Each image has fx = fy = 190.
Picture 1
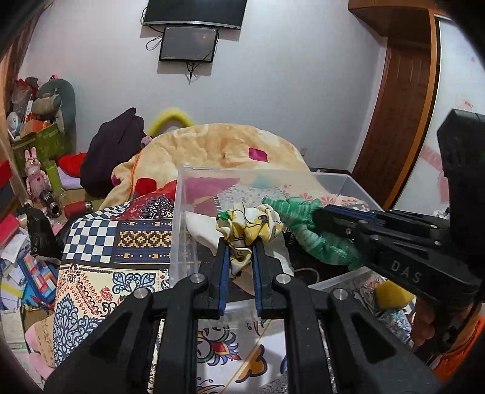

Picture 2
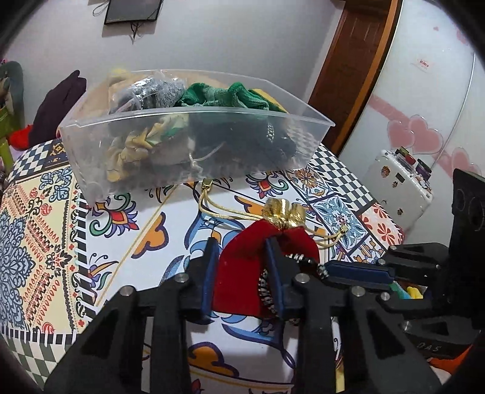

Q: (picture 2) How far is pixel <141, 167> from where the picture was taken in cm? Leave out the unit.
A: 12.7
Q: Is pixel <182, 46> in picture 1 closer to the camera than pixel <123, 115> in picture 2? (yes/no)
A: No
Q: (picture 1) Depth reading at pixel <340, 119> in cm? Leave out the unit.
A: 175.4
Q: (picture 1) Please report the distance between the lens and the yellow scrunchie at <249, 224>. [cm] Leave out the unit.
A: 10.8
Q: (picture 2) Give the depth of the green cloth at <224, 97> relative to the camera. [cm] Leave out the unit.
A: 12.5
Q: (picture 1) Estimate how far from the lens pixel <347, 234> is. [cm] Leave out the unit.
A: 12.2
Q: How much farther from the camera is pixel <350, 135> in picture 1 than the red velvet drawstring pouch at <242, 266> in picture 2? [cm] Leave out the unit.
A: 181.1
